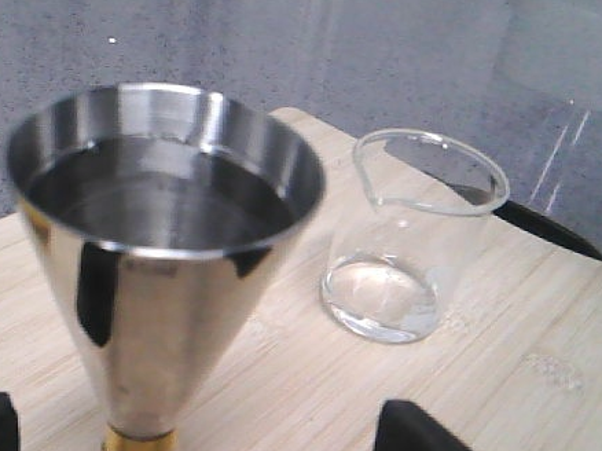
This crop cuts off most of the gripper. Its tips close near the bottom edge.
Depth reading at the jigger?
A. 74 mm
B. 107 mm
B
Estimate the sideways and vertical offset of the jigger from the gripper's line of sight.
A. left by 5 mm, up by 42 mm
B. left by 5 mm, down by 42 mm
A
